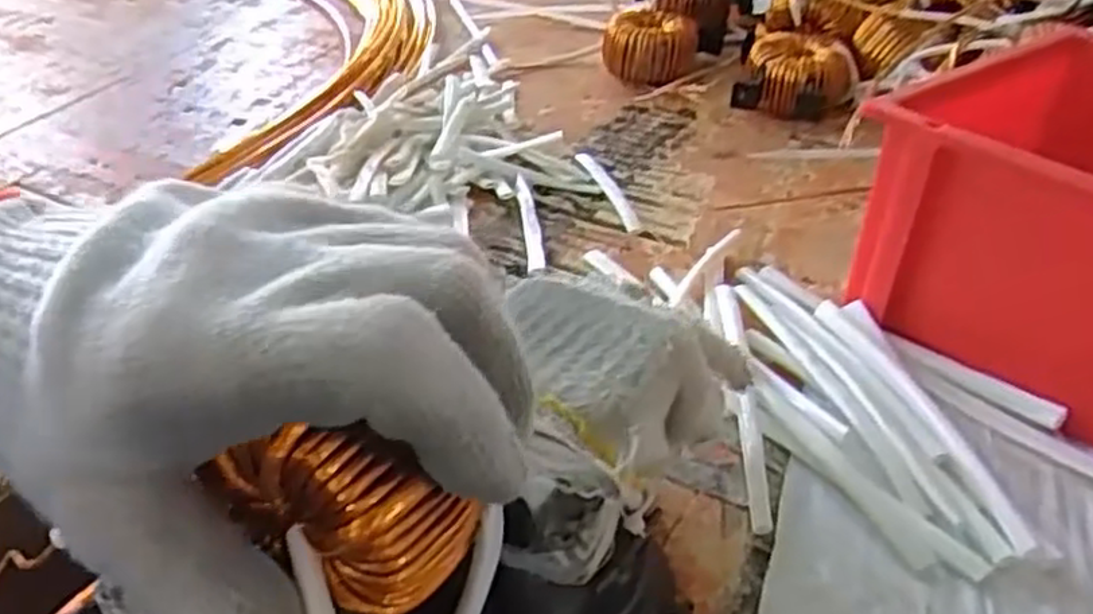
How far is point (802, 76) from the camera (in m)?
0.640
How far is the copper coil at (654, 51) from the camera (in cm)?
72.9
